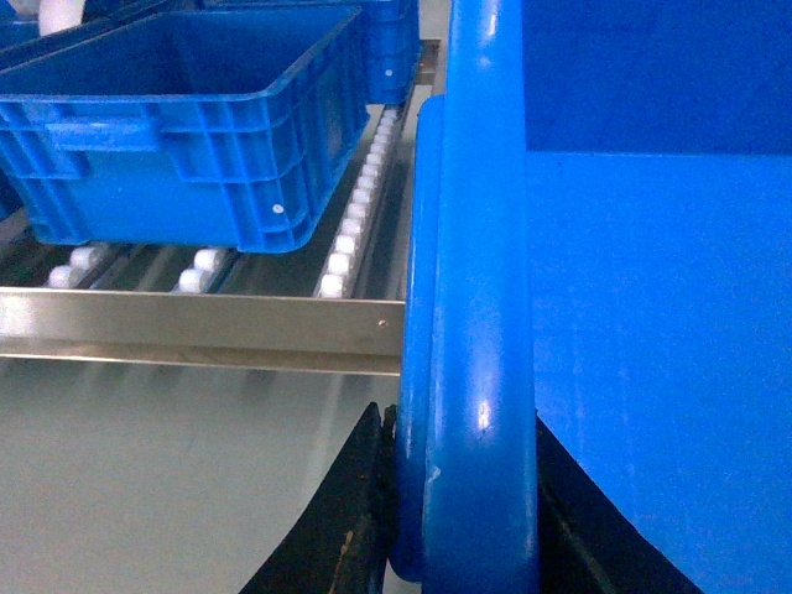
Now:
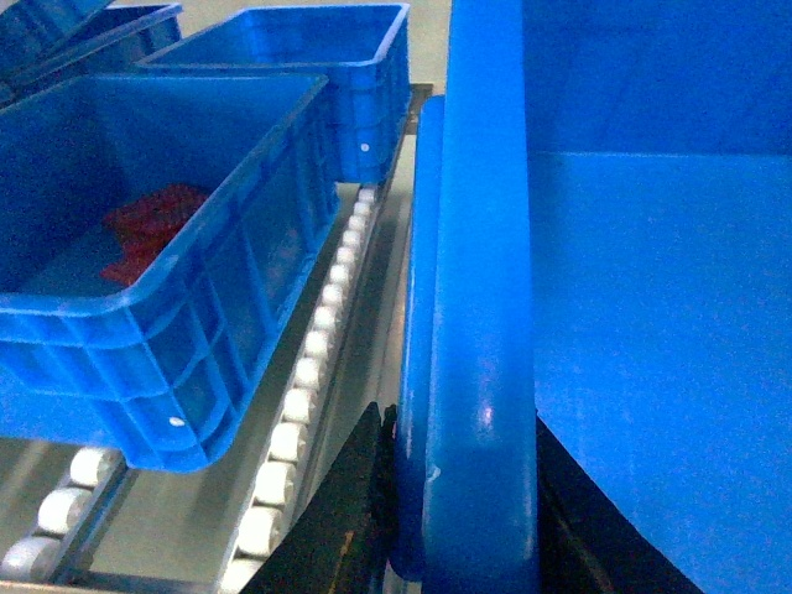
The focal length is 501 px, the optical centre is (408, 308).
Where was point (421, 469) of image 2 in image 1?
on the gripper
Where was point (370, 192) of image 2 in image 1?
[392, 112]
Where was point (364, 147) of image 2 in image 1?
[388, 72]
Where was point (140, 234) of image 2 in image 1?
hidden
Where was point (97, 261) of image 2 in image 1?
hidden
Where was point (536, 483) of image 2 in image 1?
on the gripper
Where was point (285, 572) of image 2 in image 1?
on the gripper
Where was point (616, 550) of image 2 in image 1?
on the gripper
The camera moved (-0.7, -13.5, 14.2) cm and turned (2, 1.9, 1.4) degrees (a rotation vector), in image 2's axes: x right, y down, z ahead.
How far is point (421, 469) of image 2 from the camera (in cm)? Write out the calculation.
In image 1: it moves with the camera, so can't triangulate
Estimated depth ≈ 7.6 cm
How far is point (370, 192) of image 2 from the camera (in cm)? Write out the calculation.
In image 1: (392, 112)
Lens distortion: small
With the camera's turn undone = (392, 112) rotated by (-2, -1.9, -1.4) degrees = (371, 132)
Shift in y = 132 - 192 = -60 px
Pixels from centre = 132 - 308 = -176 px
Depth = (focal length · move down - pixels from centre · move ahead) / shift = (501 · (-13.5) - (-176) · 14.2) / (-60) = (-6763.5 - (-2499.2)) / (-60) = -4264.3 / (-60) = 71.1 cm
